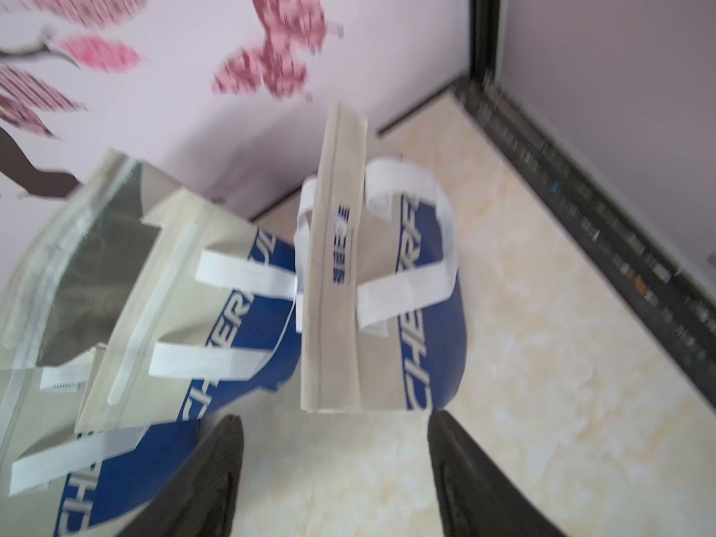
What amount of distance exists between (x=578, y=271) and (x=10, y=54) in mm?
663

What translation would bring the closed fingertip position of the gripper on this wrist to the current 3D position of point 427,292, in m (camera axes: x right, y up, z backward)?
(0.060, 0.031, -0.142)

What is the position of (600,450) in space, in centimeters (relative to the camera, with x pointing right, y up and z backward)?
(23.7, -16.6, -32.4)

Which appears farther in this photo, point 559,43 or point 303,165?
point 303,165

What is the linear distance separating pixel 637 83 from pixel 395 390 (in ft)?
1.176

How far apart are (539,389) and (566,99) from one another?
1.103 feet

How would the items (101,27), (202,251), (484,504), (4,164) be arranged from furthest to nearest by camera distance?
(4,164) > (101,27) > (202,251) > (484,504)

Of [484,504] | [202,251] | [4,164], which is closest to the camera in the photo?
[484,504]

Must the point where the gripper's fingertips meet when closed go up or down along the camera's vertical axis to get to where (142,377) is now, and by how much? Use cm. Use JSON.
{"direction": "down", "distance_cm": 4.4}

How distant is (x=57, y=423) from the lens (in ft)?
0.953

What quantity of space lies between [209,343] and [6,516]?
24.2 centimetres

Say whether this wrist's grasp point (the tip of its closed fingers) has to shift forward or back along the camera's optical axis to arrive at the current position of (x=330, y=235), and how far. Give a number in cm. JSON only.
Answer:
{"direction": "forward", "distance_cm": 10.5}

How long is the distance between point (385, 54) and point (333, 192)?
1.121ft

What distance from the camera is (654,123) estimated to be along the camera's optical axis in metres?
0.316

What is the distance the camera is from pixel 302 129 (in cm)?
49.0

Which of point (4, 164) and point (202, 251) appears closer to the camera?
point (202, 251)

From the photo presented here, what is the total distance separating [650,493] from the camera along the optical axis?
1.000ft

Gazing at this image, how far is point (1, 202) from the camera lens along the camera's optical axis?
38.8cm

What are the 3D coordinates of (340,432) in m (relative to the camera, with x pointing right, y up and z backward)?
(-0.025, -0.203, -0.408)

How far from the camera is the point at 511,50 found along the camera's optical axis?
1.456ft

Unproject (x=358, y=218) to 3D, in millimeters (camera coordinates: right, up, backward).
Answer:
(-1, 35, -222)

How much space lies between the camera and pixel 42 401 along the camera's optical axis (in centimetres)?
28.1

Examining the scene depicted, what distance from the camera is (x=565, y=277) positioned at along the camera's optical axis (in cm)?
37.8

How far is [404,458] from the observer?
1.234 feet

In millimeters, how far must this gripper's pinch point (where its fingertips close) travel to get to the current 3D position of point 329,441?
357

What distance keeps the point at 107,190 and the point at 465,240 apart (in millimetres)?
409
